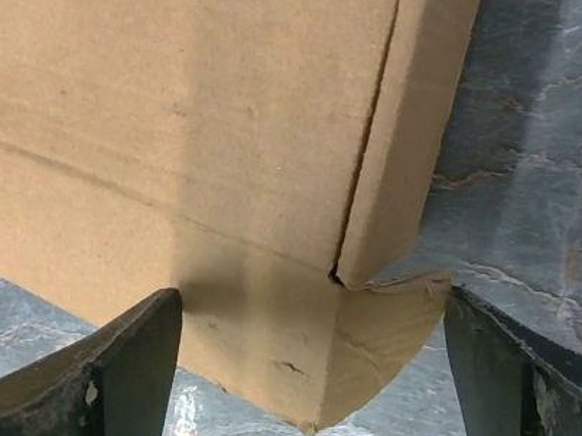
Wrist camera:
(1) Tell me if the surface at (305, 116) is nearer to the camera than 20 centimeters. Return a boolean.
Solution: true
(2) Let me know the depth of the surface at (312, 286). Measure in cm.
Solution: Depth: 12.9 centimeters.
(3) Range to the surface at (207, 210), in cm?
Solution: Roughly 14.1 centimeters from the viewpoint.
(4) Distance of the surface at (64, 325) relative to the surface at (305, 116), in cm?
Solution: It comes to 18.5 centimeters.
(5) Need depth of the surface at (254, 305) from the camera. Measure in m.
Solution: Approximately 0.139 meters.
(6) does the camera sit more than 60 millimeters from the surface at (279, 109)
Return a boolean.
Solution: true
